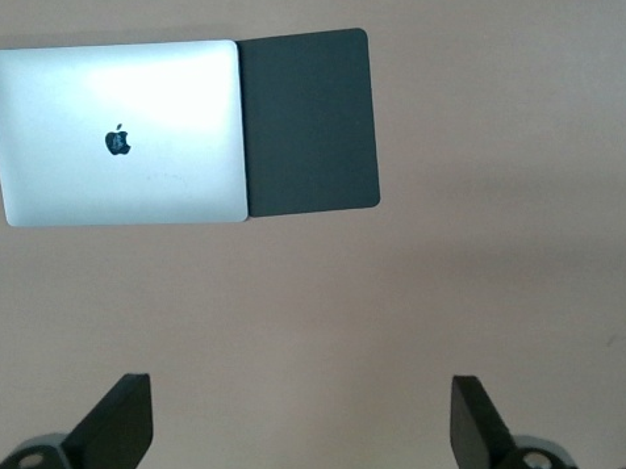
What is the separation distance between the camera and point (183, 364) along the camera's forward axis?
2.225 ft

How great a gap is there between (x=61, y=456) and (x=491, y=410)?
9.9 cm

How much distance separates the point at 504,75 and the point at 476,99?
1.60 inches

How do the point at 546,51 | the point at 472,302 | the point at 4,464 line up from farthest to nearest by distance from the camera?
the point at 472,302 > the point at 546,51 > the point at 4,464

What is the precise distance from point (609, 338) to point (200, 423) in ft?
1.78

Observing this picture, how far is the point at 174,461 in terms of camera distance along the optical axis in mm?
712

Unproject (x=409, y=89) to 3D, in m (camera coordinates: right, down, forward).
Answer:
(0.112, -0.168, 0.579)

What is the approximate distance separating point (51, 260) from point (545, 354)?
2.089 feet

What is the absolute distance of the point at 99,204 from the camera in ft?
2.06

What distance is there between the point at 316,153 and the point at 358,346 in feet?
0.82

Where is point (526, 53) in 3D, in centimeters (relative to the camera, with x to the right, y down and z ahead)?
(24.4, -20.7, 56.1)

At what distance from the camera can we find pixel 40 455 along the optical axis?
0.11m

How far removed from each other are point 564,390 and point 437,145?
0.36 metres

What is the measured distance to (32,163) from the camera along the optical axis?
2.041 feet

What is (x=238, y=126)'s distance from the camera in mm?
591

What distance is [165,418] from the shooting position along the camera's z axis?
27.47 inches

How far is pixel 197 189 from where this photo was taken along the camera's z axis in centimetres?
61.4

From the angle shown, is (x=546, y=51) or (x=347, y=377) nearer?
(x=546, y=51)

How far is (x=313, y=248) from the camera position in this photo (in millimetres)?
630

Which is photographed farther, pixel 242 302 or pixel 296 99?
pixel 242 302

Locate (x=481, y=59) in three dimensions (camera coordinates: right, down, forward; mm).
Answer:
(194, -200, 566)

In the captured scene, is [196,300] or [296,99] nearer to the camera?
[296,99]

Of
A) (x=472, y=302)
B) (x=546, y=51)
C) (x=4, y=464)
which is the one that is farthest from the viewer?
(x=472, y=302)
